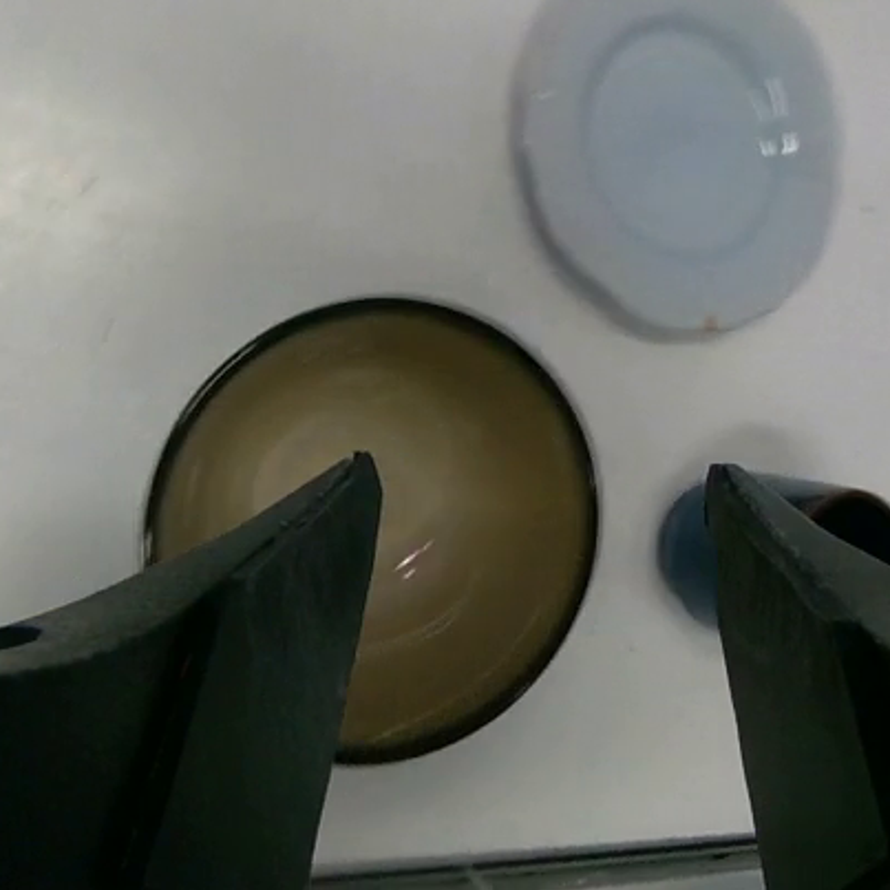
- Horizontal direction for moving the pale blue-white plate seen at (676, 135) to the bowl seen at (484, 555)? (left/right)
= left
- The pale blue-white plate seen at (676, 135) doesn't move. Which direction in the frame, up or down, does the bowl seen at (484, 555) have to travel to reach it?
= up
